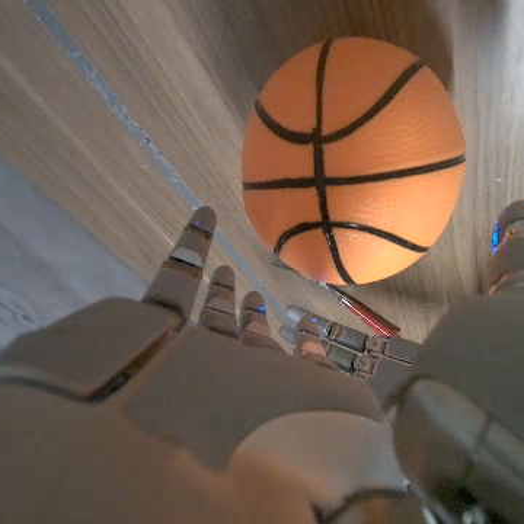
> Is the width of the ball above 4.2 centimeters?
Yes
